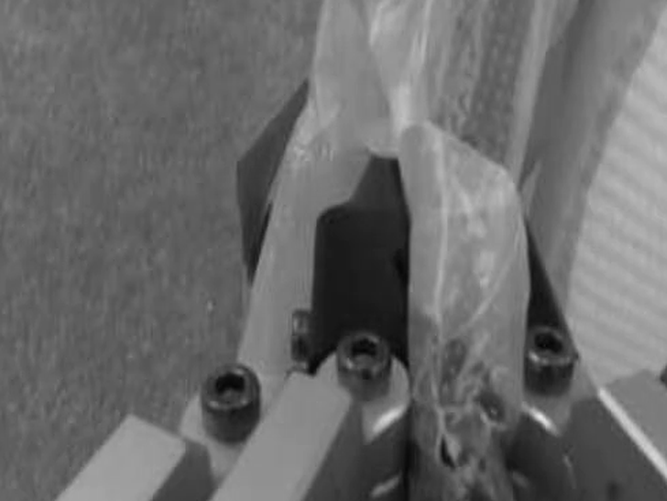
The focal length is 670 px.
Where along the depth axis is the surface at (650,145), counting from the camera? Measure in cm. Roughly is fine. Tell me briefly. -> I'd estimate 14 centimeters.
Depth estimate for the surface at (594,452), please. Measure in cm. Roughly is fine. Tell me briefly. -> Approximately 9 centimeters.
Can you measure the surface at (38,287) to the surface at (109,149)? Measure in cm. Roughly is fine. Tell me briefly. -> Estimated: 7 centimeters.
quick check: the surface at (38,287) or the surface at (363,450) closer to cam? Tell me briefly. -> The nearer one is the surface at (363,450).
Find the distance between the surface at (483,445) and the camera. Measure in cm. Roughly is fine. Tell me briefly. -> It's about 9 centimeters away.
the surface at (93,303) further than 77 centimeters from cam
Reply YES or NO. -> NO.
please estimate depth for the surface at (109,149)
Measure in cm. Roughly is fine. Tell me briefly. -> The depth is 37 centimeters.
